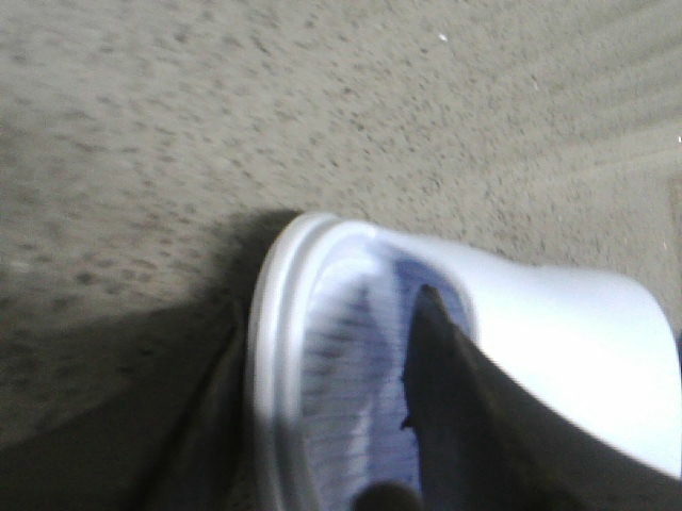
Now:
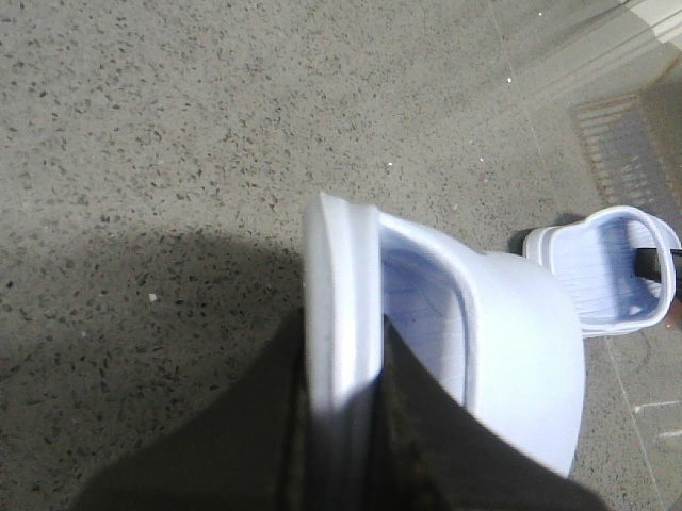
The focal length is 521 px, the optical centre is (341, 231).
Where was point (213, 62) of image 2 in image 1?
[484, 106]
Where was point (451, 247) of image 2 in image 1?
moved
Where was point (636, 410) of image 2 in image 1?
out of view
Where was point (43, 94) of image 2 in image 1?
[358, 124]
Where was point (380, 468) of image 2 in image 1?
on the gripper
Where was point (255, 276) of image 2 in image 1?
hidden
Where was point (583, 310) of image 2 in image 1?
out of view
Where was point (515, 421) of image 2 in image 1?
out of view
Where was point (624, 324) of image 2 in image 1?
out of view
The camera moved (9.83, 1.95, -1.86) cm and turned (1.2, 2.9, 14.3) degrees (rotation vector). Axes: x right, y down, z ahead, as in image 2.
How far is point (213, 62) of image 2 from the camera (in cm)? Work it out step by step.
Same point in image 1: (484, 106)
Lens distortion: small
Corrected for the turn = (484, 106) rotated by (-1.2, -2.9, -14.3) degrees = (422, 91)
Parallax in x = 422 − 213 = 209 px
Pixels from centre = 422 − 341 = 81 px
Depth = (focal length × move right − pixels from centre × move ahead) / parallax = (521 × 9.83 − 81 × (-1.86)) / 209 = (5121.43 − (-150.66)) / 209 = 5272.09 / 209 = 25.2 cm
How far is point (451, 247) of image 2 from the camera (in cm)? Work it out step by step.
Same point in image 1: it moved, so can't triangulate
Depth by eye ≈ 14.8 cm
